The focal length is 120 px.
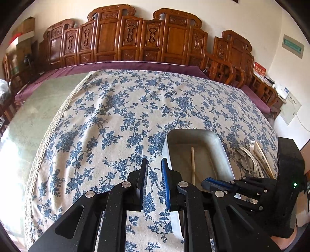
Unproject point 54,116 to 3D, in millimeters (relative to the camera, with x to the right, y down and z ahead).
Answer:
(-328, -49, 286)

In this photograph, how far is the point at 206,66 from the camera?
1.023 metres

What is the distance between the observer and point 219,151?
23.2 centimetres

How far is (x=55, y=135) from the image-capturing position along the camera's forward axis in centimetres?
24.2

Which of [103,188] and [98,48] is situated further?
[98,48]

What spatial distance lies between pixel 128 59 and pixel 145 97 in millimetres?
940

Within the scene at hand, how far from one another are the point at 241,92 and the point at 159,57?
2.797 ft

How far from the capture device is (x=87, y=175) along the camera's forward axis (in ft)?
0.656

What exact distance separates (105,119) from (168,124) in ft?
0.556

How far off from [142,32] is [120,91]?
0.970 metres

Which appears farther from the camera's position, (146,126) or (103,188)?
(146,126)

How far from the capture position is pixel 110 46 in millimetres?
933

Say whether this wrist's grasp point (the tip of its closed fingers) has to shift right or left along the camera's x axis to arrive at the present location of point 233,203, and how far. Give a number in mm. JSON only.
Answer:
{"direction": "right", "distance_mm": 51}

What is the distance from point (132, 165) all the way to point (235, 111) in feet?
1.585

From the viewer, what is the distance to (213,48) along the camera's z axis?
999 millimetres

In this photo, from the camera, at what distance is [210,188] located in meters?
0.163

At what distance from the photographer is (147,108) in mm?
353

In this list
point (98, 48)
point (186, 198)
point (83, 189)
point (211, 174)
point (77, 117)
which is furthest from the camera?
point (98, 48)

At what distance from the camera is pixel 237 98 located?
0.535 meters

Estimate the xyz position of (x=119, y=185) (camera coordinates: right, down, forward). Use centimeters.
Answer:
(-2.6, 3.9, 7.8)

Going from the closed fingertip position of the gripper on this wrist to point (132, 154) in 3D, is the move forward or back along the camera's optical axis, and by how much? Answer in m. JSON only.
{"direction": "forward", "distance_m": 0.118}

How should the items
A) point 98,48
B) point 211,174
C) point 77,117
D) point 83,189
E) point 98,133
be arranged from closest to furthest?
point 83,189, point 211,174, point 98,133, point 77,117, point 98,48

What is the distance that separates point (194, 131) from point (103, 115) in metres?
0.242

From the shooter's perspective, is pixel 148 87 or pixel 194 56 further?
pixel 194 56

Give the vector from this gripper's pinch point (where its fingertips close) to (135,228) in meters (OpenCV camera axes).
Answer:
(-0.032, 0.127, 0.019)

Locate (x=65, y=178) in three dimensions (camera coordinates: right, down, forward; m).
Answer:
(-0.186, 0.098, 0.182)

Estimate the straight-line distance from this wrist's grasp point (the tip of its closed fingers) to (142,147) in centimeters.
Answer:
13.5
